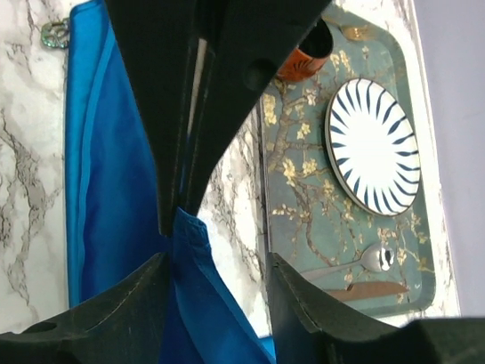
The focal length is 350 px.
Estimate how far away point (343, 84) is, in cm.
47.1
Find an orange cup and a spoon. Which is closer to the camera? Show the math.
Orange cup: at (306, 60), depth ≈ 39.1 cm
Spoon: at (377, 258), depth ≈ 45.2 cm
Depths: 39.1 < 45.2
Closer to the camera: orange cup
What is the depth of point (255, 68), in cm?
8.9
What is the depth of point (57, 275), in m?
0.284
